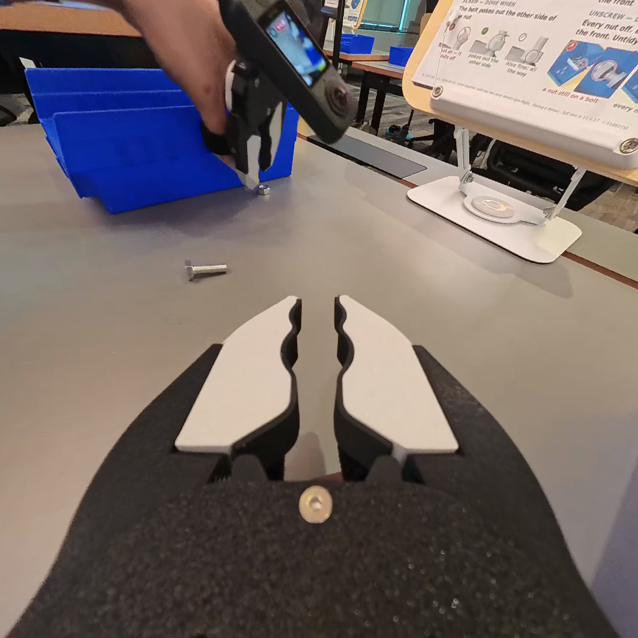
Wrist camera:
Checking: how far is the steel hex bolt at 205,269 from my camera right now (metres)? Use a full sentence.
Relative to the camera, the steel hex bolt at 205,269 sits at a depth of 0.26 meters.

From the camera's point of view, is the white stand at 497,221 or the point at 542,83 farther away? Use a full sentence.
Of the point at 542,83 and the white stand at 497,221, the more distant from the viewpoint is the white stand at 497,221.

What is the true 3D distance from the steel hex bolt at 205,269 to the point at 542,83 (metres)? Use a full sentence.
distance from the steel hex bolt at 205,269 to the point at 542,83 is roughly 0.38 meters

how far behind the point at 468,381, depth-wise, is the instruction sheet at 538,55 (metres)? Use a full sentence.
Depth-wise, the instruction sheet at 538,55 exceeds the point at 468,381 by 0.05 meters.

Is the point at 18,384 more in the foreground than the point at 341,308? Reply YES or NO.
NO.

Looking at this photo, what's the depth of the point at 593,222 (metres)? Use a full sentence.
The range from the camera to the point at 593,222 is 0.43 meters.

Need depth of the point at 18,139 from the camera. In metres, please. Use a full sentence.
The distance between the lens and the point at 18,139 is 0.44 meters.

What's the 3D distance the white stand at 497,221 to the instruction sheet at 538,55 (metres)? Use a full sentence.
In the real scene, the white stand at 497,221 and the instruction sheet at 538,55 are separated by 0.17 meters, point to point.

